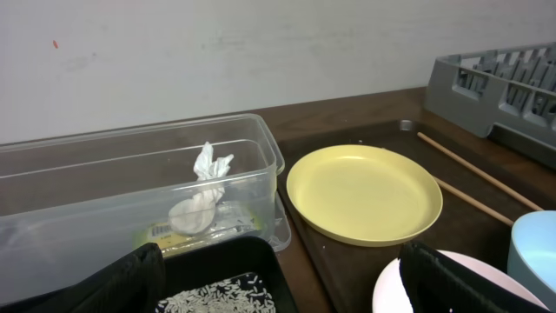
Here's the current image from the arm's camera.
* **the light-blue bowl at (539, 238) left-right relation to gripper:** right
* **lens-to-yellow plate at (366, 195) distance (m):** 0.36
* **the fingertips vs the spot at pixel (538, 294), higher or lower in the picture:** higher
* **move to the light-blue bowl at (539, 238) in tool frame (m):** right by 0.25; down by 0.11; forward by 0.13
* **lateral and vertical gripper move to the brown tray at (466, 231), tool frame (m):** right by 0.20; down by 0.14
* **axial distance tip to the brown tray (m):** 0.17
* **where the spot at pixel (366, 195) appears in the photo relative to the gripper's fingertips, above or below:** above
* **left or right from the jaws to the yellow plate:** right
